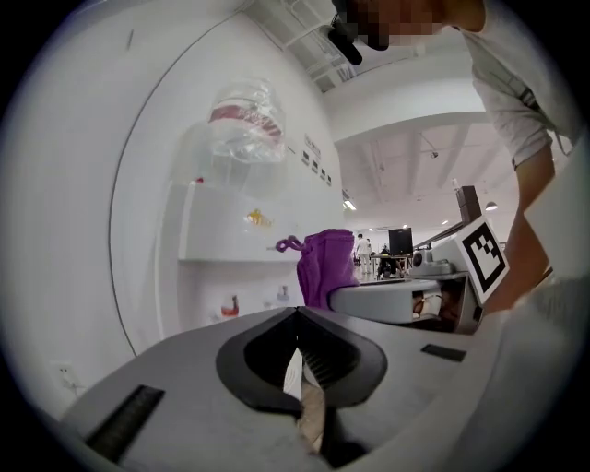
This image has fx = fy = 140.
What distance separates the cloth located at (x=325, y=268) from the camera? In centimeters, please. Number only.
12.4
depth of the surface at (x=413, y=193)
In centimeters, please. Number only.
448.4
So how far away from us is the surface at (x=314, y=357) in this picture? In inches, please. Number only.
3.0
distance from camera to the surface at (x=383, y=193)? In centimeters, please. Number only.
494.9
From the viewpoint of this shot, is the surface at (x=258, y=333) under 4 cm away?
No.
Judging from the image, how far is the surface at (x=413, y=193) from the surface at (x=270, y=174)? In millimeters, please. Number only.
6582
